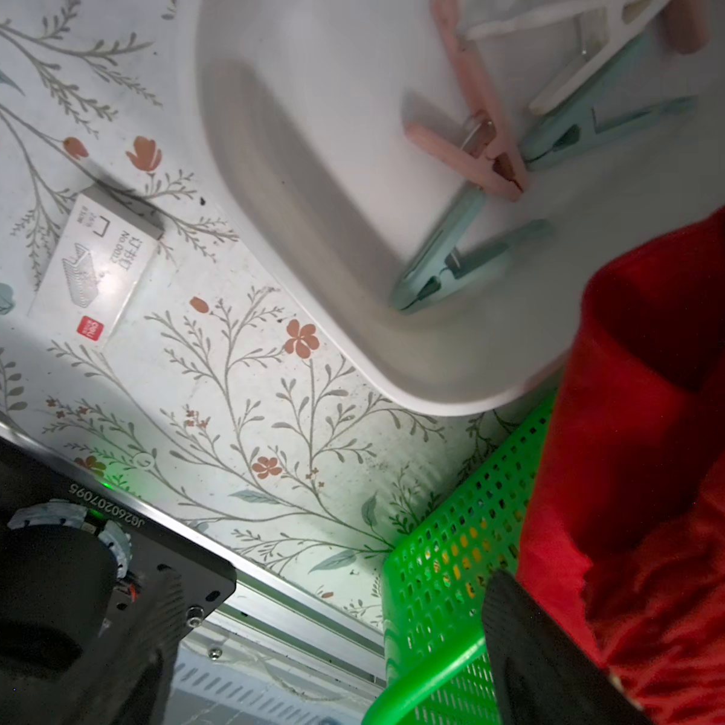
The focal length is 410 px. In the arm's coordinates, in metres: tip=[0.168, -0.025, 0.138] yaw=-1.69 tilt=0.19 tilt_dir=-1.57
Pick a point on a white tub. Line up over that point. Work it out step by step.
White tub: pixel (309, 79)
Going straight down, the gripper lands at: (284, 357)
Gap right in the image ≈ 0.014 m
Gap up in the image ≈ 0.111 m
Image right, in the arm's axes = (cos(yaw), sin(yaw)) = (cos(-1.69), sin(-1.69)) = (-0.119, -0.993)
Image up, in the arm's axes = (-sin(yaw), cos(yaw)) = (0.993, -0.119)
Move = gap right * image right + gap up * image up = 0.014 * (-0.119, -0.993) + 0.111 * (0.993, -0.119) = (0.109, -0.027) m
Target = tip + move = (0.168, -0.025) + (0.109, -0.027) = (0.277, -0.052) m
Length of the move = sqrt(0.109^2 + (-0.027)^2) = 0.112 m
Already lined up (within 0.02 m)? 0.112 >= 0.02, so no
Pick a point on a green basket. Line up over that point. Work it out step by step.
Green basket: pixel (441, 565)
Going straight down, the gripper lands at: (284, 357)
Gap right in the image ≈ 0.078 m
Gap up in the image ≈ -0.105 m
Image right, in the arm's axes = (cos(yaw), sin(yaw)) = (cos(-1.69), sin(-1.69)) = (-0.119, -0.993)
Image up, in the arm's axes = (-sin(yaw), cos(yaw)) = (0.993, -0.119)
Move = gap right * image right + gap up * image up = 0.078 * (-0.119, -0.993) + (-0.105) * (0.993, -0.119) = (-0.114, -0.065) m
Target = tip + move = (0.168, -0.025) + (-0.114, -0.065) = (0.054, -0.090) m
Length of the move = sqrt((-0.114)^2 + (-0.065)^2) = 0.131 m
Already lined up (within 0.02 m)? 0.131 >= 0.02, so no
